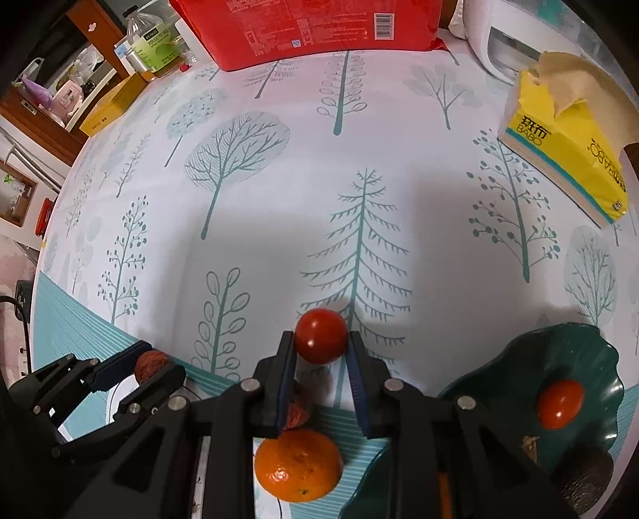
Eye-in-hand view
[request] How far does the camera sit from point [372, 211]? Use a full sentence.
[reply] Seen from the camera, point [372, 211] lies at a depth of 0.143 m.
[request] What's the depth to point [294, 74]? Tell me briefly.
[reply] The camera depth at point [294, 74] is 0.192 m.
[request] What's the depth to point [405, 78]? Tell me briefly.
[reply] The distance from the camera to point [405, 78] is 0.168 m.
[request] Answer this for the image: point [263, 120] closer to the camera than point [398, 160]? (Y/N)
[reply] N
[request] Range to point [126, 216]? Use a full sentence.
[reply] In this image, the depth of point [126, 216] is roughly 0.187 m.
[request] In this photo, does point [263, 116] lie less than 0.07 m from the point the shot was taken from? (Y/N)
[reply] N
